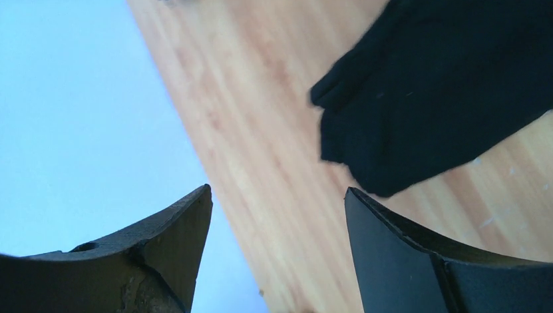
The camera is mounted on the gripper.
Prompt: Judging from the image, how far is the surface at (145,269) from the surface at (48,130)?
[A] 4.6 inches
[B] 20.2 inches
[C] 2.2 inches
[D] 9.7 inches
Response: B

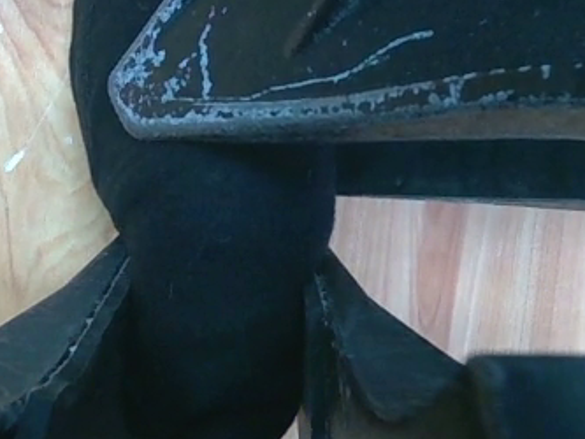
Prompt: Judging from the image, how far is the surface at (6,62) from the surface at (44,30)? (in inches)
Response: 0.4 inches

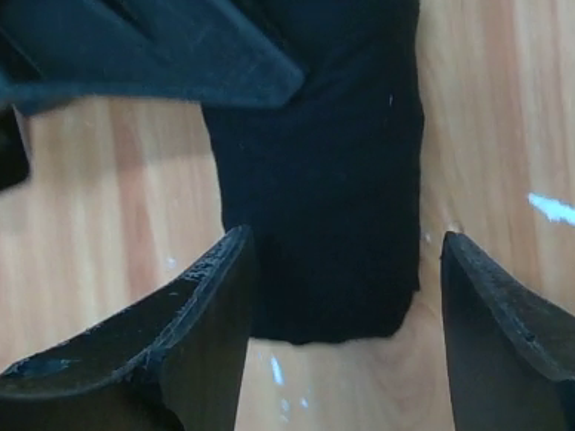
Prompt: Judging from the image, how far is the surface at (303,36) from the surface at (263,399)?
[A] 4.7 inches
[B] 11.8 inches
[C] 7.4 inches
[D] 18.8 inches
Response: A

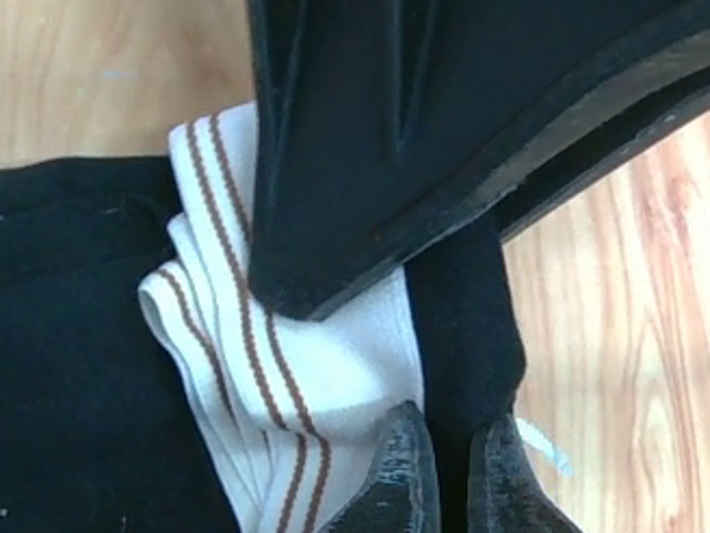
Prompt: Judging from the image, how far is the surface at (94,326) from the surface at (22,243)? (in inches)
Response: 0.7 inches

